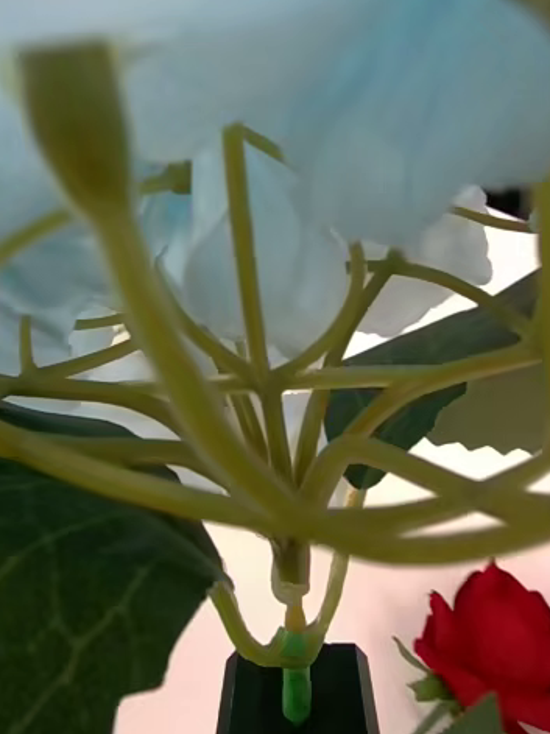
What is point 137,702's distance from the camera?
432 millimetres

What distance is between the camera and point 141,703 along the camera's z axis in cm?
43.1

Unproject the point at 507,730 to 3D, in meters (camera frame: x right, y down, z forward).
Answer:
(0.110, 0.171, 0.287)

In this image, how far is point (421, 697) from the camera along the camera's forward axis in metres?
0.30

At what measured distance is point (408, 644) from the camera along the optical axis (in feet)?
1.22

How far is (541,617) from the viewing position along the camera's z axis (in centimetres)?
28.8

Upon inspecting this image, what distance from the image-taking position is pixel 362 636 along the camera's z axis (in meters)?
0.39

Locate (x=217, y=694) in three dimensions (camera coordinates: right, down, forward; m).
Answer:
(-0.038, 0.218, 0.409)

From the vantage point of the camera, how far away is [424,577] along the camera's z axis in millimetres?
395

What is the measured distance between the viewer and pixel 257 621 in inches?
16.92

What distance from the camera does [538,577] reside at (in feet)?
1.19
